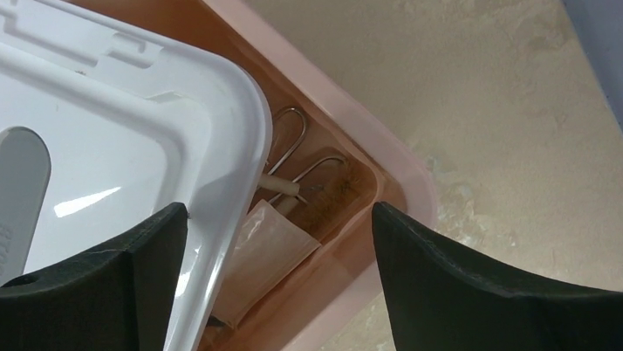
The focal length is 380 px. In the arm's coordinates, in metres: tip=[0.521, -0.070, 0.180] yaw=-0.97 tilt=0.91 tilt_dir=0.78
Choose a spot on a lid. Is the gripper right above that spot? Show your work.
Lid: at (84, 122)
Going straight down, the gripper lands at: (323, 188)
Offset right in the picture ≈ -0.089 m
Offset up in the picture ≈ 0.037 m
Picture right, in the arm's axes = (cos(yaw), sin(yaw)) = (cos(-0.97), sin(-0.97)) = (0.565, -0.825)
Picture up, in the arm's axes = (-sin(yaw), cos(yaw)) = (0.825, 0.565)
Move = offset right * picture right + offset up * picture up = -0.089 * (0.565, -0.825) + 0.037 * (0.825, 0.565) = (-0.020, 0.094) m
Goal = tip + move = (0.521, -0.070) + (-0.020, 0.094) = (0.501, 0.024) m
Distance to move = sqrt((-0.020)^2 + 0.094^2) = 0.096 m
Lined up (within 0.02 m)? 0.096 >= 0.02, so no
